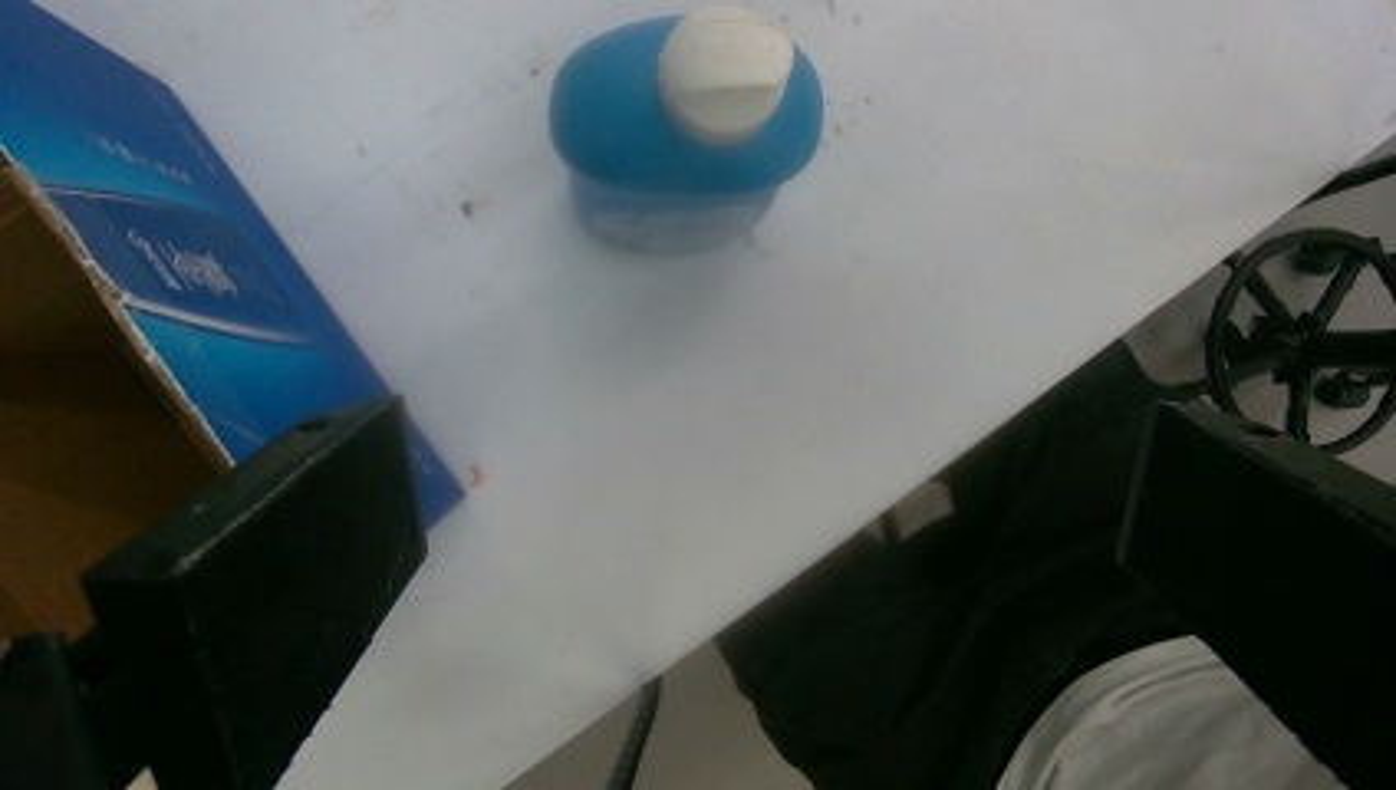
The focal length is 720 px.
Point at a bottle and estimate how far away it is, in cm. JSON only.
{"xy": [686, 90], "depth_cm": 18.1}
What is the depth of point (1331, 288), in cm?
103.1
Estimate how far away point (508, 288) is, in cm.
36.5
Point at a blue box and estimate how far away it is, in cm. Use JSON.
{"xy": [205, 288], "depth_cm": 24.5}
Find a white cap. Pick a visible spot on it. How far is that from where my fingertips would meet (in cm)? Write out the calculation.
Where the fingertips would meet: pixel (759, 443), depth: about 11.4 cm
White cap: pixel (729, 54), depth: about 17.6 cm
Ahead = object depth - fingertip depth = 17.6 - 11.4 = 6.2 cm
Right of the fingertips: about -0.2 cm
Down from the fingertips: about -9.2 cm
Total distance = sqrt(ahead^2 + right^2 + down^2) = sqrt(6.2^2 + (-0.2)^2 + (-9.2)^2) = 11.1 cm
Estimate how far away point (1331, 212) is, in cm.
111.4
